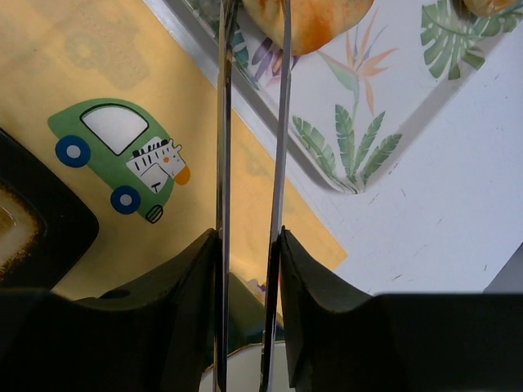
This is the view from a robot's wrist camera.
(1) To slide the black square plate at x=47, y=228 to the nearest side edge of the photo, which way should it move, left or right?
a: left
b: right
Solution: a: left
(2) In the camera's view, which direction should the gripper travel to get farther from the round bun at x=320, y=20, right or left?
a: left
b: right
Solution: a: left
